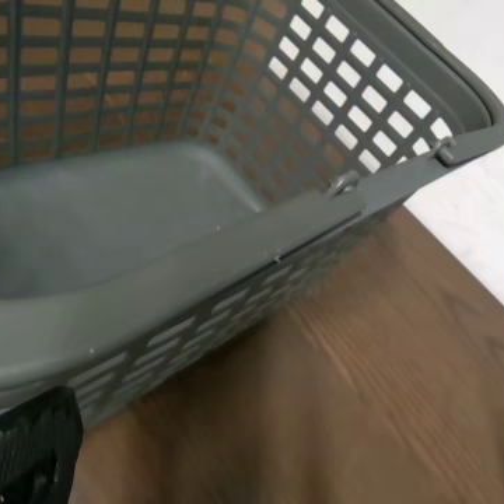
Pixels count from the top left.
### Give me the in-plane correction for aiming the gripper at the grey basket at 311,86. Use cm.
right by 0.7 cm, up by 2.4 cm

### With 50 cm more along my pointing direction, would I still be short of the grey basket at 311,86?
no

